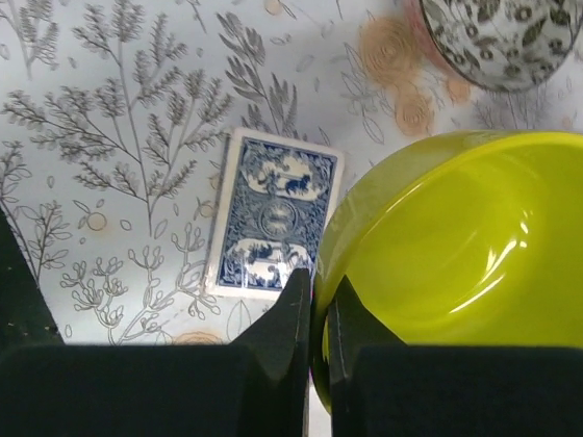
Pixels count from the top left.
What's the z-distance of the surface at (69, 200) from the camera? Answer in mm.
231
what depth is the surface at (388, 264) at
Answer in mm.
165
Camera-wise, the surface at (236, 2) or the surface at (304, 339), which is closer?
surface at (304, 339)
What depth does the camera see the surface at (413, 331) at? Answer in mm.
174
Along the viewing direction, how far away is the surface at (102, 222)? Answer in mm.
237
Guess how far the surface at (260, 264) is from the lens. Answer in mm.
247
